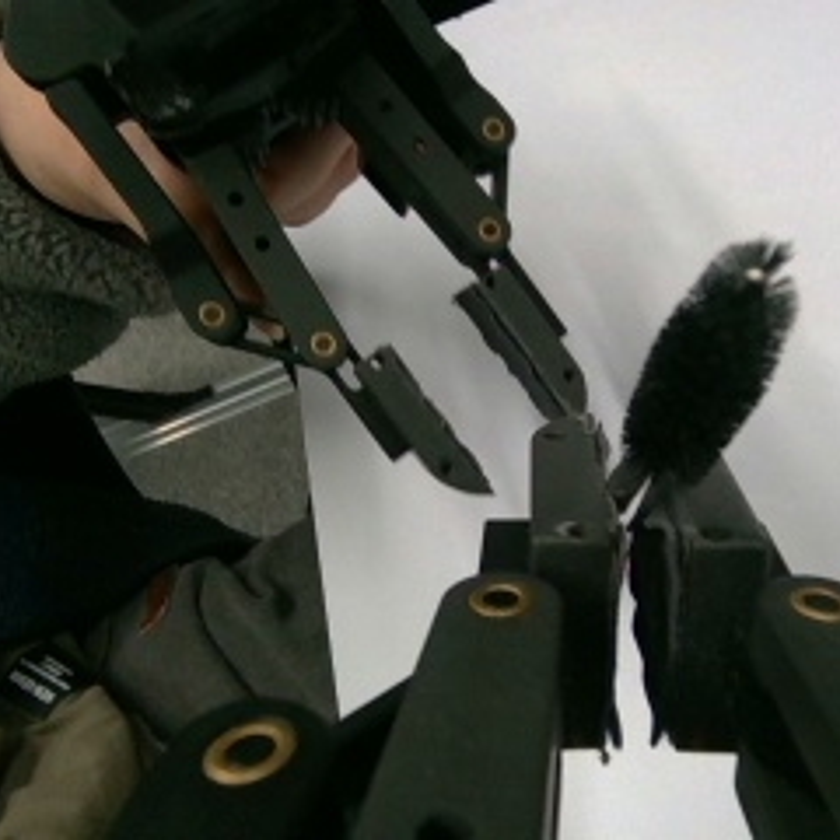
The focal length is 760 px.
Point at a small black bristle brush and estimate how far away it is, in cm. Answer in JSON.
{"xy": [715, 348], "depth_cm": 8.1}
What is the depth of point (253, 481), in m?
1.228
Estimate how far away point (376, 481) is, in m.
0.265
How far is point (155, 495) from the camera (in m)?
1.289
